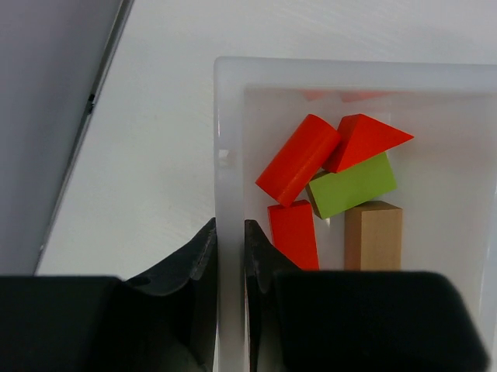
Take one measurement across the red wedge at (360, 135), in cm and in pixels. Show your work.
True size: about 2.6 cm
Edge pixels: (351, 115), (371, 157)
Size in the image = sqrt((371 - 351)^2 + (157 - 115)^2) = 47 px
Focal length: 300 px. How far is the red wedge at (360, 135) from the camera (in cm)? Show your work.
Depth = focal length * true size / size in the image = 300 * 2.6 / 47 = 16.6 cm
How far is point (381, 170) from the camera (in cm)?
17.3
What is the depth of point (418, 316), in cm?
3.1
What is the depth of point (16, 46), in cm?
18.0
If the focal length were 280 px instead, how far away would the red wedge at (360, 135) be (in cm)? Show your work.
Depth = focal length * true size / size in the image = 280 * 2.6 / 47 = 15.5 cm
